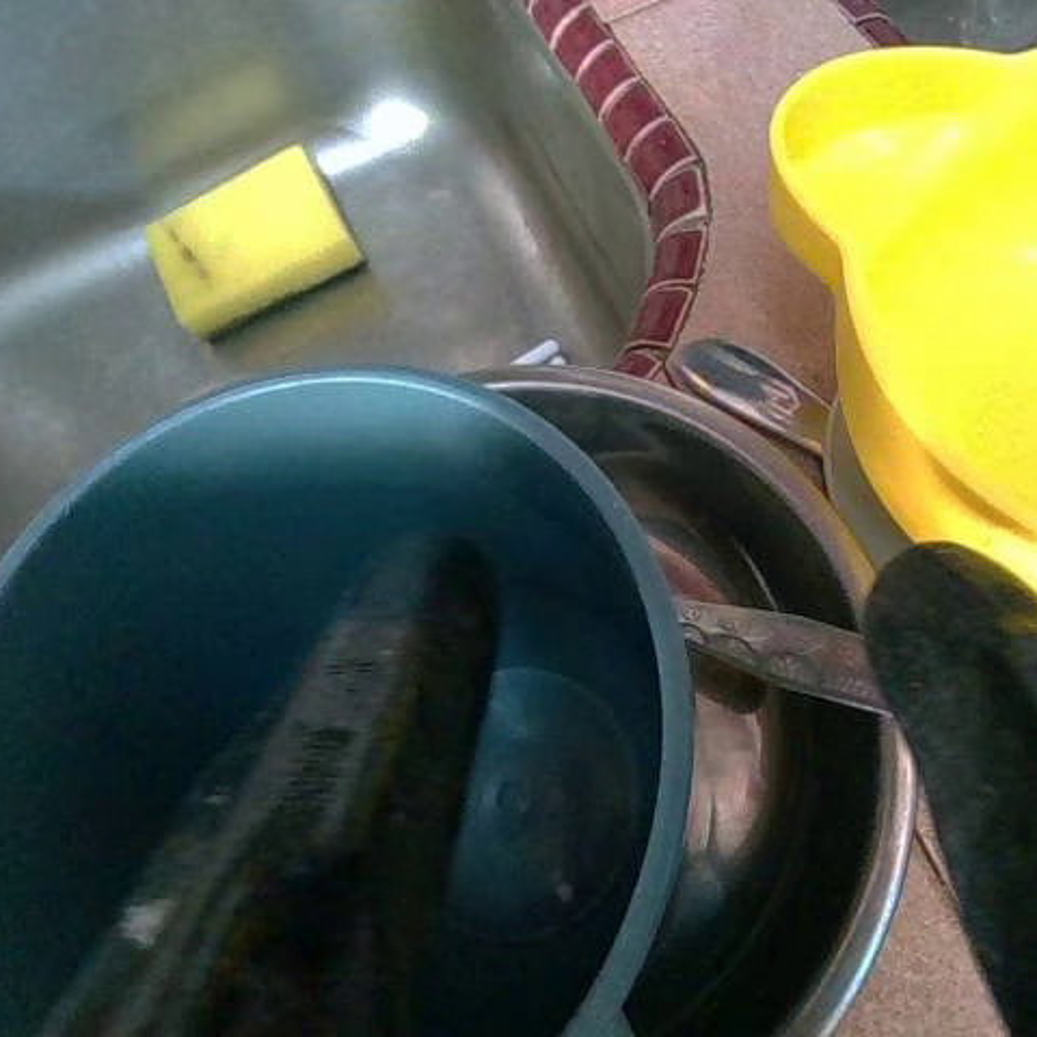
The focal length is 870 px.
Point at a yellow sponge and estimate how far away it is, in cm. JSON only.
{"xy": [264, 236], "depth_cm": 43.2}
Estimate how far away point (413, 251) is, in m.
0.45
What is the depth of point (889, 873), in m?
0.13
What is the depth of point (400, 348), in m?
0.42
